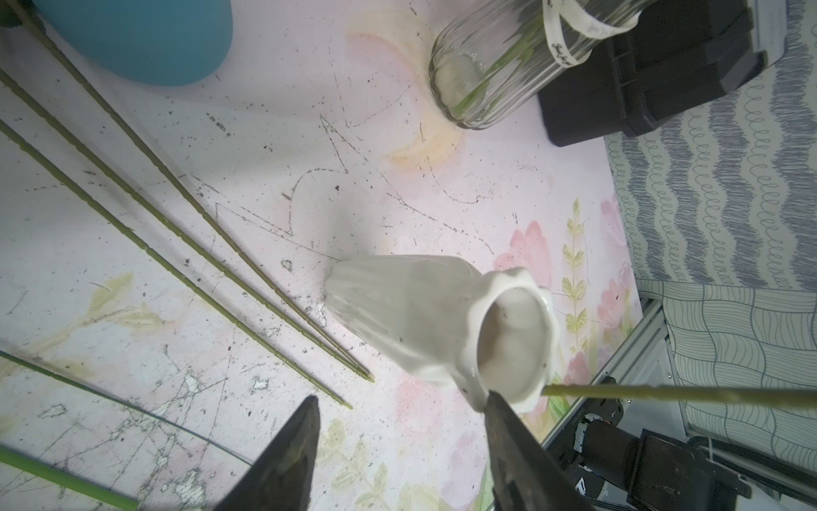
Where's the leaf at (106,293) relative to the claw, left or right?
Left, that's it.
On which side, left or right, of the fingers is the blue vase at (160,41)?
Left.
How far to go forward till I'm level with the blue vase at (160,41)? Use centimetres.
About 12.7 cm along the axis.
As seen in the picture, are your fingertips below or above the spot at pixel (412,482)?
The fingertips appear above the spot at pixel (412,482) in the picture.
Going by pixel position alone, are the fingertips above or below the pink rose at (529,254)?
The fingertips appear below the pink rose at (529,254) in the 2D image.
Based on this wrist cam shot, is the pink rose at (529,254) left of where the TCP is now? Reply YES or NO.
NO.
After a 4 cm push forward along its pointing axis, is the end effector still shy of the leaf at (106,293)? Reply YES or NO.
YES.
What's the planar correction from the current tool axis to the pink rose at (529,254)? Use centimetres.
The sideways and vertical offset from the gripper's axis to the pink rose at (529,254) is 16.7 cm right and 8.9 cm down.
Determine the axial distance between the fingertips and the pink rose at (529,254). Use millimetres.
Close to 271 mm.
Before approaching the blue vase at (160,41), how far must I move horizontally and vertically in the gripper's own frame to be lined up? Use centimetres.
It's 13.4 cm left and 11.2 cm up in the gripper's frame.
